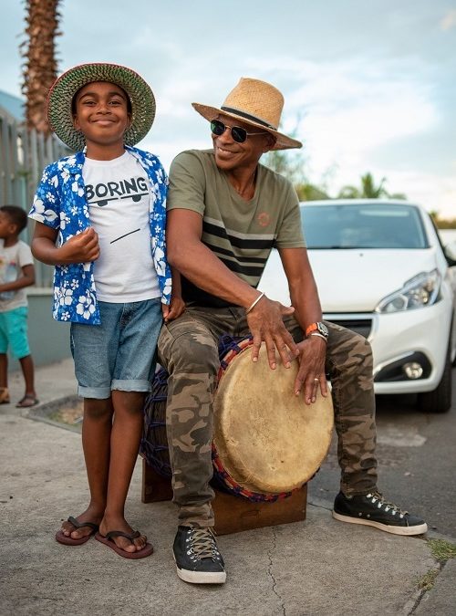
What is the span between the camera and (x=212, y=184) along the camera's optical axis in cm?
327

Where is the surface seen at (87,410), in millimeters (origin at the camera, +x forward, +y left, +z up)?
(3016, 581, -421)

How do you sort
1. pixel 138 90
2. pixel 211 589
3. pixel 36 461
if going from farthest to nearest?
pixel 36 461, pixel 138 90, pixel 211 589

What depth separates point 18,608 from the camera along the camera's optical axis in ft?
7.84

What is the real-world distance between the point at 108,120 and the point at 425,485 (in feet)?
8.51

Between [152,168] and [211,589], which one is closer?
[211,589]

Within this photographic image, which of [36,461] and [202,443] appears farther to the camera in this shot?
[36,461]

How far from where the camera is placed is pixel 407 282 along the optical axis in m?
5.32

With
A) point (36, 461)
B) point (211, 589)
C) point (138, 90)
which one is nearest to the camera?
point (211, 589)

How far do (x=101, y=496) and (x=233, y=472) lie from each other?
59 cm

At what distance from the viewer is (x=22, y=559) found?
276 centimetres

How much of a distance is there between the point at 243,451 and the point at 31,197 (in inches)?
219

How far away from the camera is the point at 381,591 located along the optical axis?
2.60 m

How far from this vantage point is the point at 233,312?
3.33 m

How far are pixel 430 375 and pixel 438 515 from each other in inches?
70.8

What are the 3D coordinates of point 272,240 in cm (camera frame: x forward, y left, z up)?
(344, -21, 32)

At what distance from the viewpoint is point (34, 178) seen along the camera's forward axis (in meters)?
7.65

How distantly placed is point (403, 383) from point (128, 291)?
110 inches

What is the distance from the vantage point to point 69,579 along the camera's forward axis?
8.60 ft

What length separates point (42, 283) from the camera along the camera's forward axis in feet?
26.3

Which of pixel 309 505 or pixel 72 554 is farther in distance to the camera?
pixel 309 505

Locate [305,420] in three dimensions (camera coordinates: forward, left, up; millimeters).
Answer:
(3133, -334, -481)

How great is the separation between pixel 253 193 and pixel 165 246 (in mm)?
603
